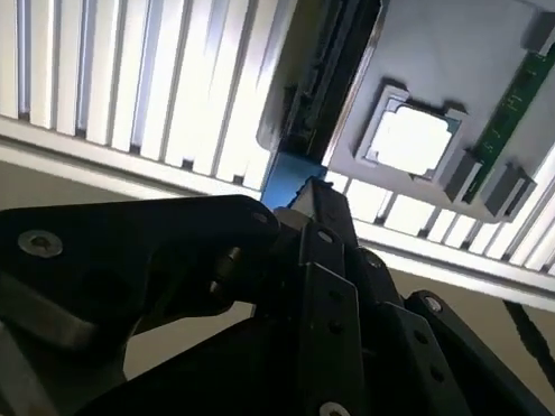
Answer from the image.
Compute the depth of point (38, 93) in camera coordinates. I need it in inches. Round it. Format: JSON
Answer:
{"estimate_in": 13}
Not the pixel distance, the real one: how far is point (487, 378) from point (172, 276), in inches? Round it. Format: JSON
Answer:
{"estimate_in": 3}
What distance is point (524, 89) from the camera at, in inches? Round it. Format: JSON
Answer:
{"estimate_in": 11}
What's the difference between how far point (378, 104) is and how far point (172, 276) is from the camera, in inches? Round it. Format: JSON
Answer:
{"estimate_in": 8}
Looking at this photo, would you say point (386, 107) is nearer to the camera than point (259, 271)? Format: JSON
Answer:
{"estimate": false}
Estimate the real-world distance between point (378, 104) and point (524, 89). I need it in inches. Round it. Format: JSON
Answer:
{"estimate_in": 4}
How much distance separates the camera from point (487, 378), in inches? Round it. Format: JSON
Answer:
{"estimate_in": 4}
